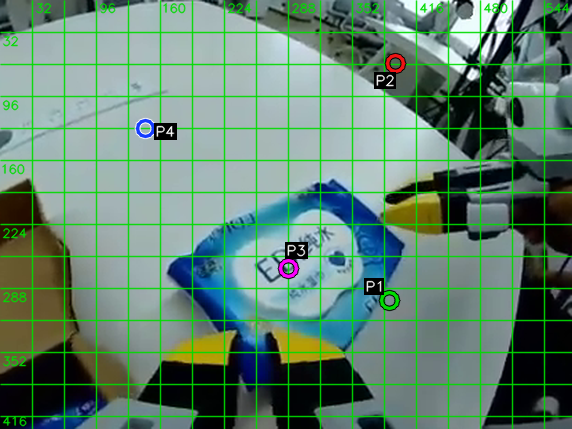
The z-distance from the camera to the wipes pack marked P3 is 200 millimetres.
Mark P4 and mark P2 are 2857 millimetres apart.
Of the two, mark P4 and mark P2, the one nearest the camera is mark P4.
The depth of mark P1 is 253 millimetres.
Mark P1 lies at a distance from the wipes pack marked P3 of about 118 millimetres.
